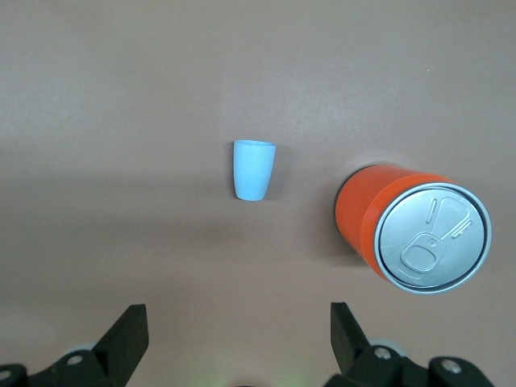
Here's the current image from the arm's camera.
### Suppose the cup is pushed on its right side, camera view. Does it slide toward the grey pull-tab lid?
no

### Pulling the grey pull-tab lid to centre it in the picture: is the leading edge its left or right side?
left

